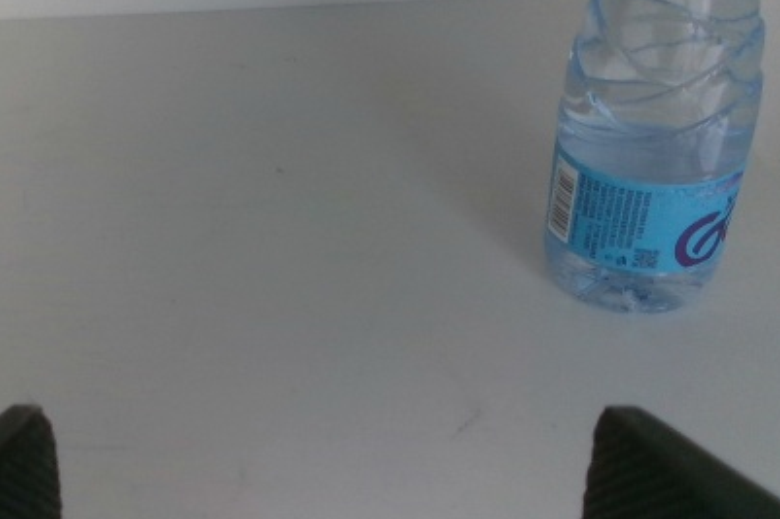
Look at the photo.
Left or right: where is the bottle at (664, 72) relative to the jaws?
Right
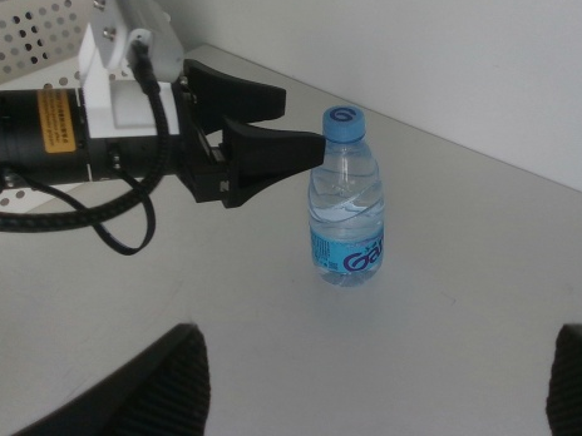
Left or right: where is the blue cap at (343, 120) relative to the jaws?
Left
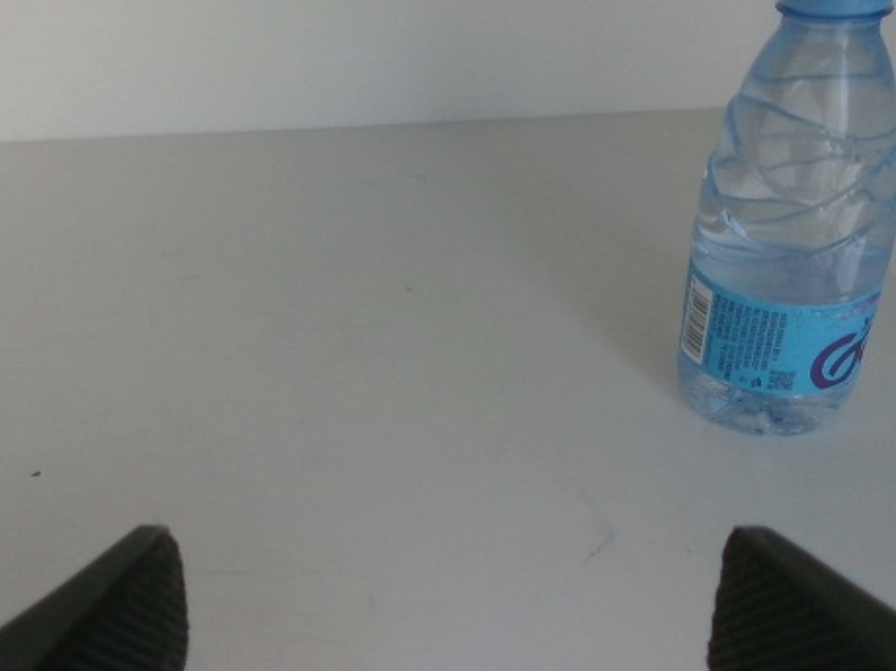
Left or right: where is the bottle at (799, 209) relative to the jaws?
Right
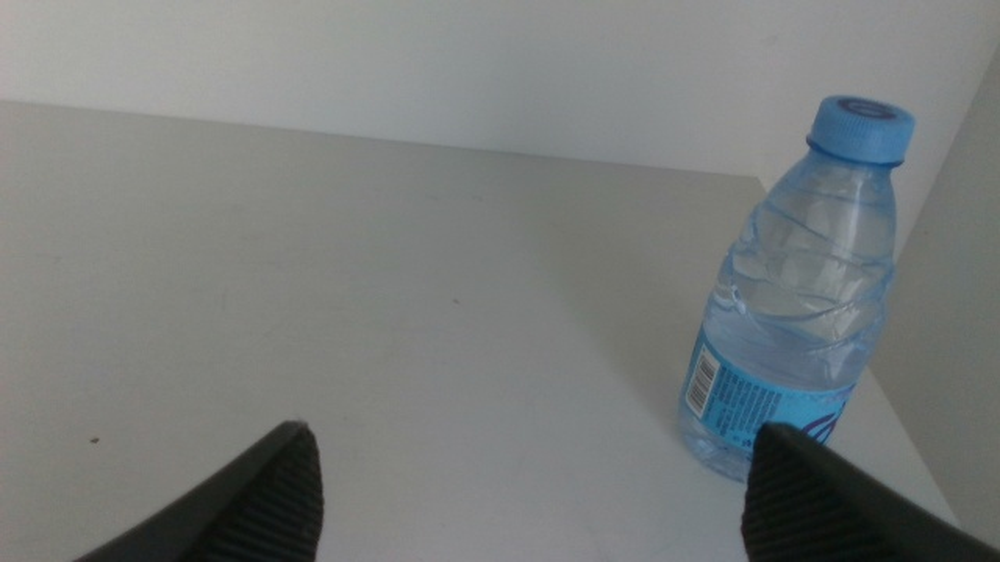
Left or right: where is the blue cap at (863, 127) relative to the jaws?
Right
